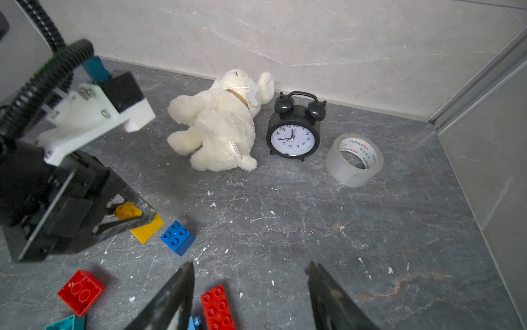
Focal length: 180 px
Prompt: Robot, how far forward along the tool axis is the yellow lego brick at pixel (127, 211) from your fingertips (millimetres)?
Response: approximately 90 mm

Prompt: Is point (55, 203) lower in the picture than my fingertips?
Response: no

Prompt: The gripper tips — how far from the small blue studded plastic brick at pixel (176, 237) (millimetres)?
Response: approximately 216 mm

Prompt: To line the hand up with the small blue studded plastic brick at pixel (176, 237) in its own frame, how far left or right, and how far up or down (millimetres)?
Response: left by 115 mm and down by 122 mm

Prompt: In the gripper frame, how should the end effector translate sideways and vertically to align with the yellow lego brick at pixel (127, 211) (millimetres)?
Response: left by 134 mm and down by 39 mm

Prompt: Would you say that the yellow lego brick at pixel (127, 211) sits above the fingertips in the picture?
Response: yes

